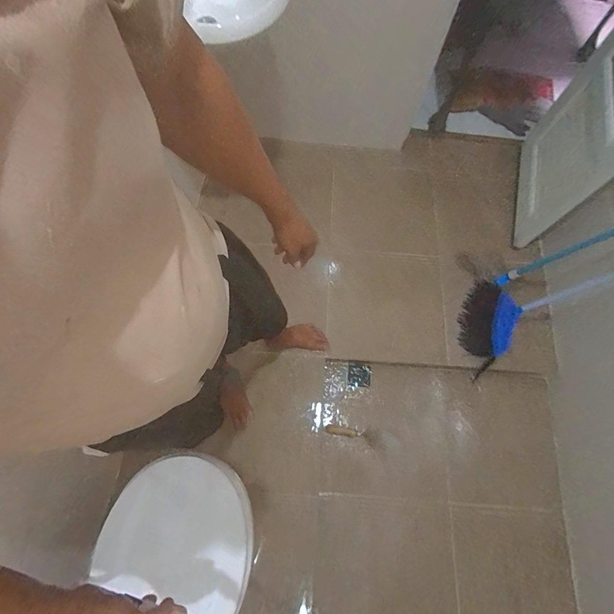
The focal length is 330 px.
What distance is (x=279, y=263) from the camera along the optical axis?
1.443m

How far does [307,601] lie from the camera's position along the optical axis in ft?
3.330

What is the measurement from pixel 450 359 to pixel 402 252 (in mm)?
529

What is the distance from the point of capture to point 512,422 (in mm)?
1343

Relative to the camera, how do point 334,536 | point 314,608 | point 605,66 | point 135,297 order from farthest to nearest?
point 605,66 → point 334,536 → point 314,608 → point 135,297

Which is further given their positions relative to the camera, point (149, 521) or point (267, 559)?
point (267, 559)

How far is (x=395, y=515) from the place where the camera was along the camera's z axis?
1.184 metres

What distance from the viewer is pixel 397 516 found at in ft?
3.883

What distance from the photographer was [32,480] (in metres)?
0.761

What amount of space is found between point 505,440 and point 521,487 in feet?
0.539

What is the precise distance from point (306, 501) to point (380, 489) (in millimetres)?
282

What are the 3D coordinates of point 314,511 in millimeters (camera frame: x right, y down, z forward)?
(27, 737, 1179)

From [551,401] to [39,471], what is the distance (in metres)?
1.732

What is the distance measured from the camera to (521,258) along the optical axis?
1.524 metres

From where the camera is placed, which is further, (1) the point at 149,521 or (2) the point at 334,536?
(2) the point at 334,536

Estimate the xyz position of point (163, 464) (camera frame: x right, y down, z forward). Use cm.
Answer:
(-36.0, 39.5, 82.1)

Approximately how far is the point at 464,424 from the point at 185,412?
107.9cm

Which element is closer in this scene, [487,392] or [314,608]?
[314,608]

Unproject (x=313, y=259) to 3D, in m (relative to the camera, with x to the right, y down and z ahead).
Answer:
(0.029, -0.210, 1.453)

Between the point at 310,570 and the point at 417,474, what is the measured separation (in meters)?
0.497

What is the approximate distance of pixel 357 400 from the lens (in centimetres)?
136.9

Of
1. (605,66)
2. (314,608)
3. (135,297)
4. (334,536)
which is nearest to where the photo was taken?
(135,297)

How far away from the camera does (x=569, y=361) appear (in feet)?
4.414
